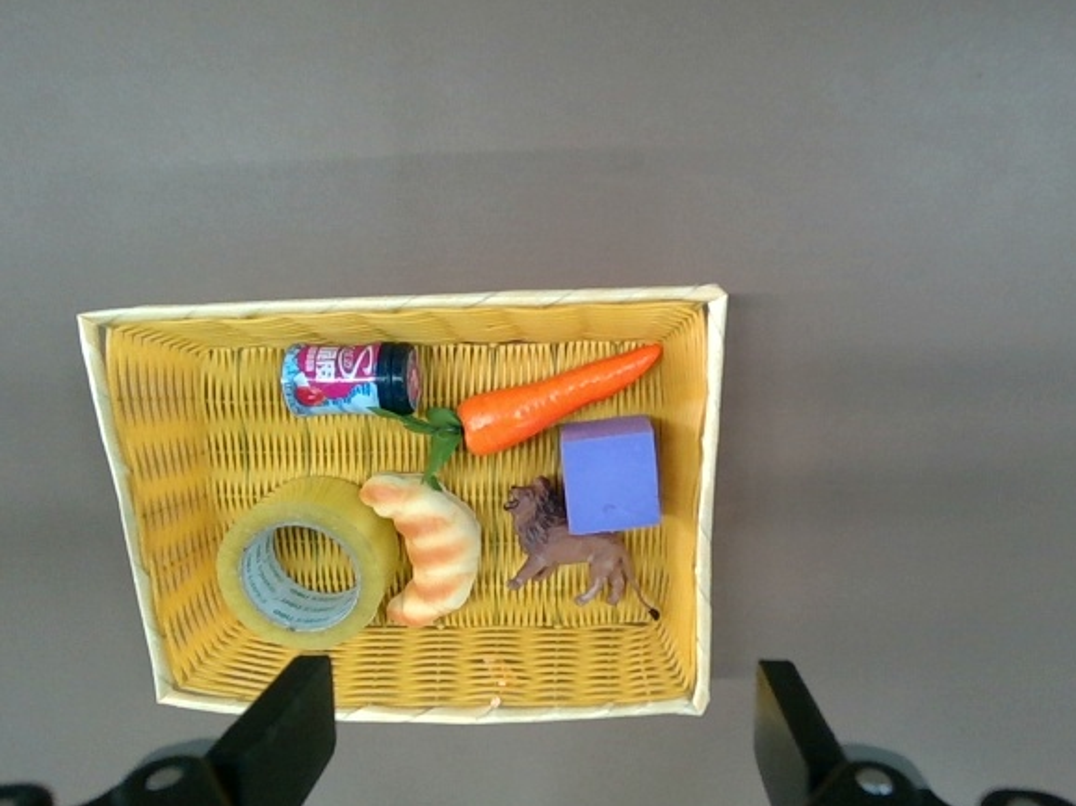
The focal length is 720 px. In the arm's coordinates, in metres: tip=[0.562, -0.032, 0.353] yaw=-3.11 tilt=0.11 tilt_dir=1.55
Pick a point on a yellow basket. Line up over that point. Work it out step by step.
Yellow basket: pixel (205, 439)
Where the gripper would land: (580, 397)
Offset right in the picture ≈ -0.272 m
Offset up in the picture ≈ -0.035 m
Picture right, in the arm's axes = (cos(yaw), sin(yaw)) = (cos(-3.11), sin(-3.11)) = (-1.000, -0.032)
Picture up, in the arm's axes = (-sin(yaw), cos(yaw)) = (0.032, -1.000)
Move = offset right * picture right + offset up * picture up = -0.272 * (-1.000, -0.032) + (-0.035) * (0.032, -1.000) = (0.271, 0.044) m
Target = tip + move = (0.562, -0.032) + (0.271, 0.044) = (0.833, 0.012) m
Length of the move = sqrt(0.271^2 + 0.044^2) = 0.275 m
Lined up already (within 0.02 m)? 0.275 >= 0.02, so no
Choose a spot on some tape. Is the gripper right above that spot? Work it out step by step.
Tape: pixel (294, 519)
Where the gripper would land: (580, 397)
Offset right in the picture ≈ -0.191 m
Offset up in the picture ≈ -0.077 m
Picture right, in the arm's axes = (cos(yaw), sin(yaw)) = (cos(-3.11), sin(-3.11)) = (-1.000, -0.032)
Picture up, in the arm's axes = (-sin(yaw), cos(yaw)) = (0.032, -1.000)
Move = offset right * picture right + offset up * picture up = -0.191 * (-1.000, -0.032) + (-0.077) * (0.032, -1.000) = (0.189, 0.083) m
Target = tip + move = (0.562, -0.032) + (0.189, 0.083) = (0.751, 0.051) m
Length of the move = sqrt(0.189^2 + 0.083^2) = 0.206 m
Lined up (within 0.02 m)? 0.206 >= 0.02, so no
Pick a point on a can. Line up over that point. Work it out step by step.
Can: pixel (328, 379)
Where the gripper would land: (580, 397)
Offset right in the picture ≈ -0.160 m
Offset up in the picture ≈ 0.016 m
Picture right, in the arm's axes = (cos(yaw), sin(yaw)) = (cos(-3.11), sin(-3.11)) = (-1.000, -0.032)
Picture up, in the arm's axes = (-sin(yaw), cos(yaw)) = (0.032, -1.000)
Move = offset right * picture right + offset up * picture up = -0.160 * (-1.000, -0.032) + 0.016 * (0.032, -1.000) = (0.161, -0.011) m
Target = tip + move = (0.562, -0.032) + (0.161, -0.011) = (0.723, -0.043) m
Length of the move = sqrt(0.161^2 + (-0.011)^2) = 0.161 m
Lined up already (within 0.02 m)? 0.161 >= 0.02, so no
